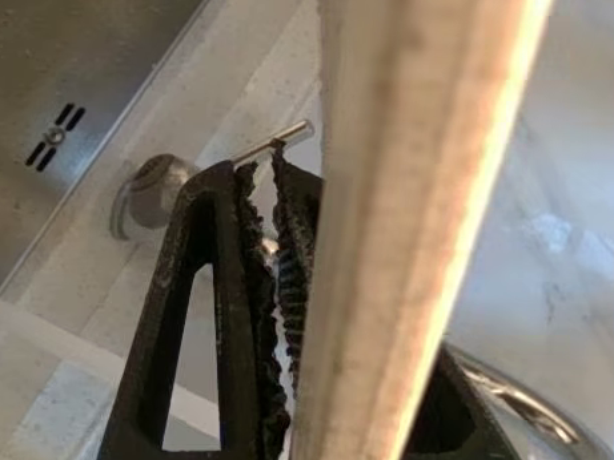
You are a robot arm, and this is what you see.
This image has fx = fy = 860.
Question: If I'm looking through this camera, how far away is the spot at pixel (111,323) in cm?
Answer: Looks like 56 cm.

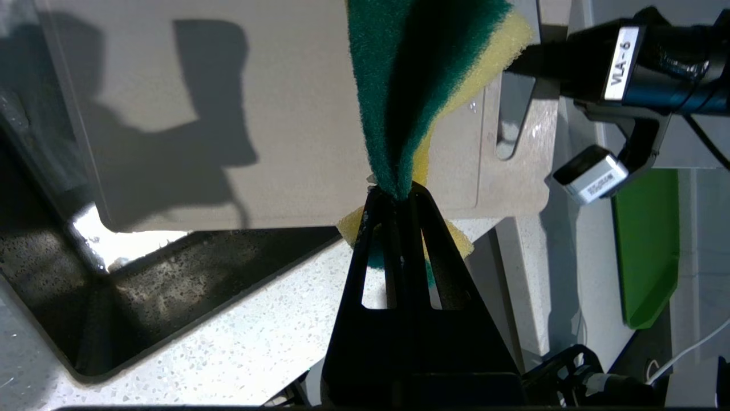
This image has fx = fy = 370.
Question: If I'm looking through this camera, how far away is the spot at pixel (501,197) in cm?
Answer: Looks like 31 cm.

